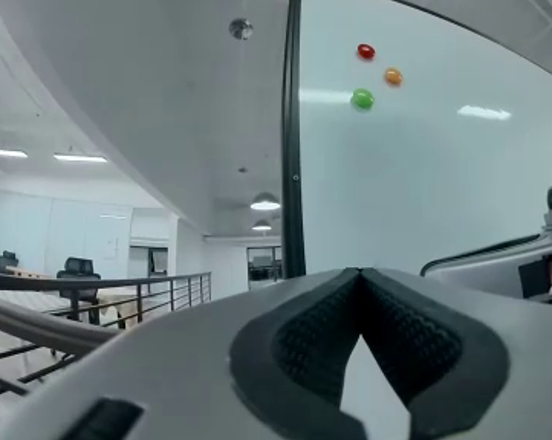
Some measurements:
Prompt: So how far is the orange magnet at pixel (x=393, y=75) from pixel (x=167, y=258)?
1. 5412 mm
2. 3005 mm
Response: 1. 5412 mm

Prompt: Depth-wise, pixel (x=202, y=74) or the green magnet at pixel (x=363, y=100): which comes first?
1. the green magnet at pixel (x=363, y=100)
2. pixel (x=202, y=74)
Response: 1. the green magnet at pixel (x=363, y=100)

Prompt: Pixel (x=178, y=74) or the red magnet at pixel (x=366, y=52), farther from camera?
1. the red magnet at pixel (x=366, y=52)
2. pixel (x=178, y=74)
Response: 2. pixel (x=178, y=74)

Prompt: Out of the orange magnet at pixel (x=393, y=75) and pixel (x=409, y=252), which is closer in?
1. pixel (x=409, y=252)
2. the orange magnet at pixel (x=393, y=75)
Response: 1. pixel (x=409, y=252)

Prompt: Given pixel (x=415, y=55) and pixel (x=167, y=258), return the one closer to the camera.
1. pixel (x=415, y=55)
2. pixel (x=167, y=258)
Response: 1. pixel (x=415, y=55)

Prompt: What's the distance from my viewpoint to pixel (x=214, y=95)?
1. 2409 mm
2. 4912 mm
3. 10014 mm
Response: 1. 2409 mm

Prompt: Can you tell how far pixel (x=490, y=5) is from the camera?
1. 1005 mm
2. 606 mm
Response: 1. 1005 mm

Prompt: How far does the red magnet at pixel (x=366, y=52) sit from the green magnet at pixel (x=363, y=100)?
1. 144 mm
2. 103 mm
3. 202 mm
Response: 2. 103 mm

